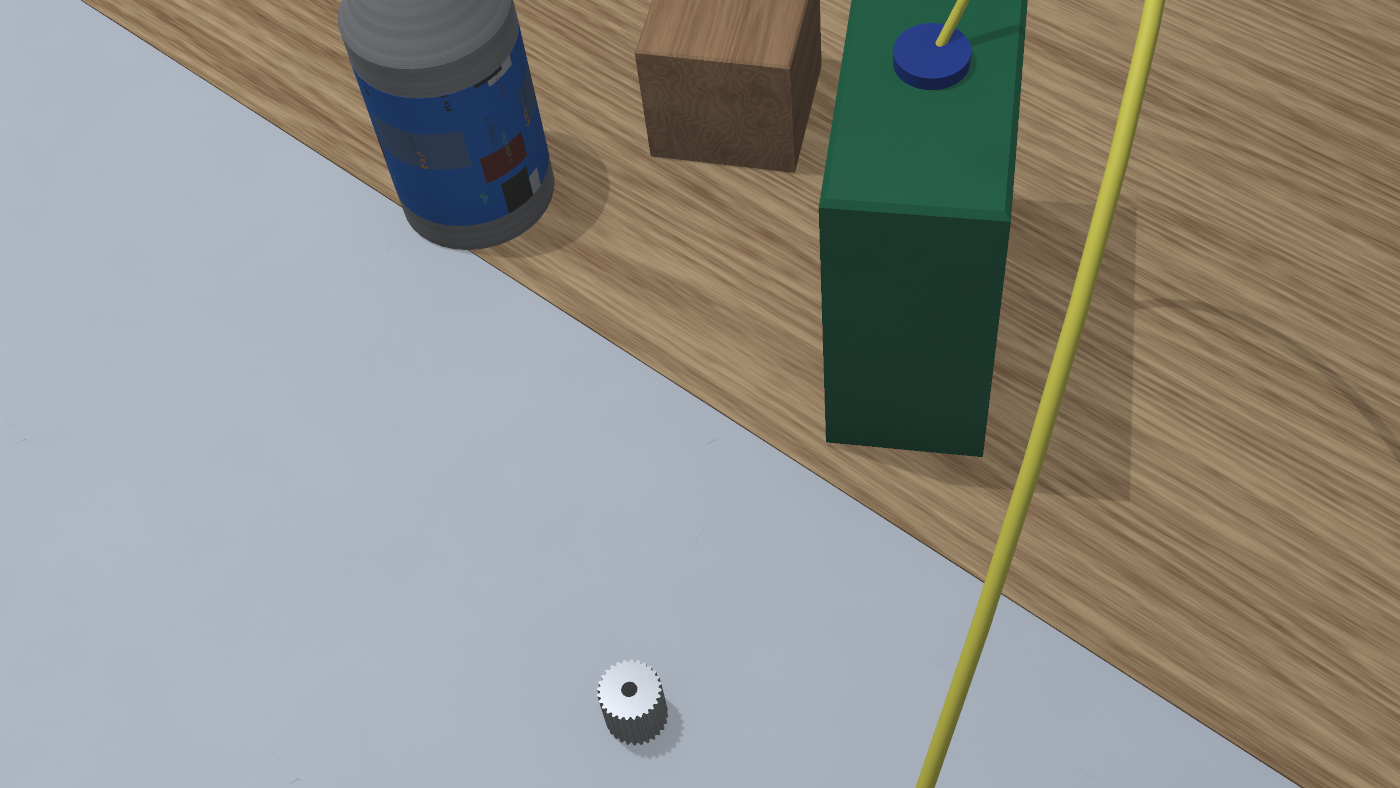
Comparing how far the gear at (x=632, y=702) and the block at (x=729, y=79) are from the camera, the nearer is the gear.
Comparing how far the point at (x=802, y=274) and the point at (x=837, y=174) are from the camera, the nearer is the point at (x=837, y=174).
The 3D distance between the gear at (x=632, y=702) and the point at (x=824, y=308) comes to 138 millimetres.
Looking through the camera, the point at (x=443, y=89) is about 579 millimetres away.
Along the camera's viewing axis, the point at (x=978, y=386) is 543 millimetres out.
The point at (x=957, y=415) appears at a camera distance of 559 millimetres.
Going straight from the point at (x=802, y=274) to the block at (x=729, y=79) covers 79 millimetres.
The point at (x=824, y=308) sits 521 millimetres from the camera.
